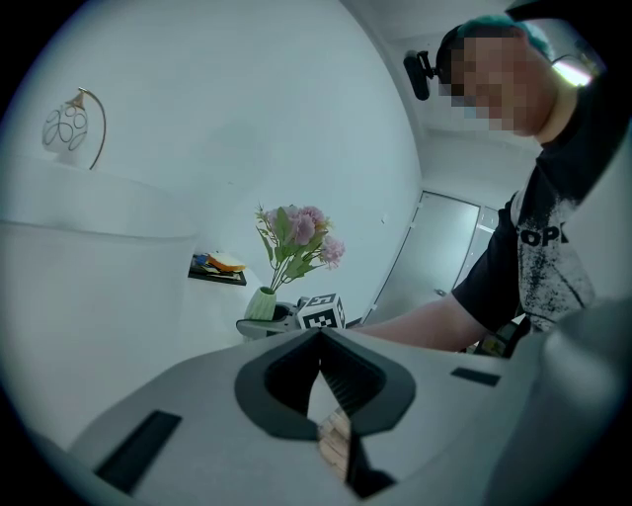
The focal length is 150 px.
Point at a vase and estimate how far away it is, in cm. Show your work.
Position in the image: (260, 304)
Edge pixels: (248, 301), (275, 307)
Size in the image = √((275 − 248)² + (307 − 301)²) = 28 px
Actual size ≈ 5.3 cm
Depth = focal length × actual size / size in the image = 150 × 5.3 / 28 = 28.4 cm
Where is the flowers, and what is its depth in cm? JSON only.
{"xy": [295, 234], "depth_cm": 21.9}
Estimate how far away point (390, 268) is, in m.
2.14
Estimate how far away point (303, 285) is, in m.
0.98
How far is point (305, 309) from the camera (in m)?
0.24
